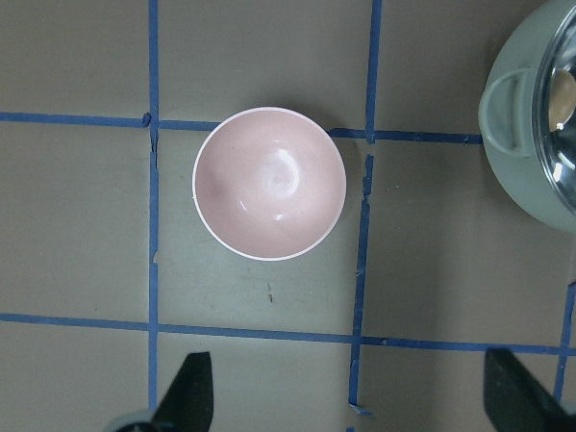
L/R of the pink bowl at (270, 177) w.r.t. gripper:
left
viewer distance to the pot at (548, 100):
13.9 inches
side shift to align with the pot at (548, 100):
right 6.9 inches
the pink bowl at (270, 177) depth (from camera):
19.1 inches
